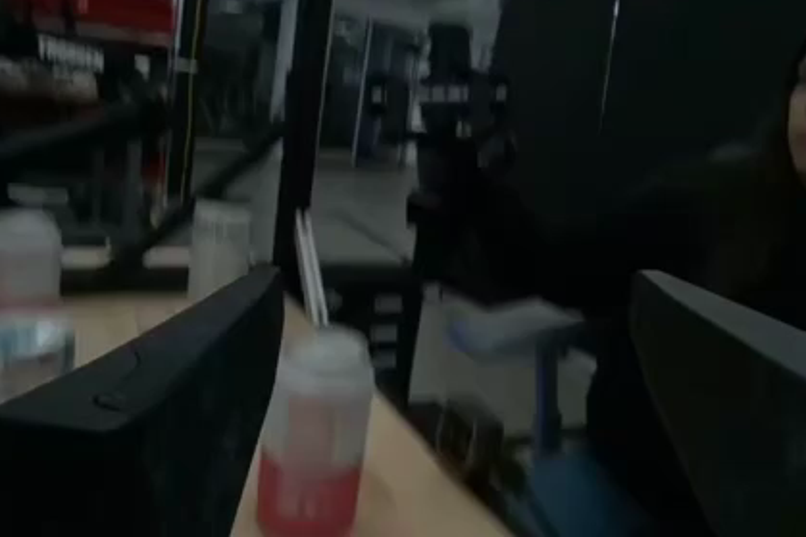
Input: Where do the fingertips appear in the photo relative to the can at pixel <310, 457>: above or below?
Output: above
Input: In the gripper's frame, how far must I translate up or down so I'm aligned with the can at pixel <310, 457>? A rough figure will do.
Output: down: 22 cm
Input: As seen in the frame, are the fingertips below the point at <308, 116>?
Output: yes
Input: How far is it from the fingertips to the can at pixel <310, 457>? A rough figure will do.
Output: 30 cm
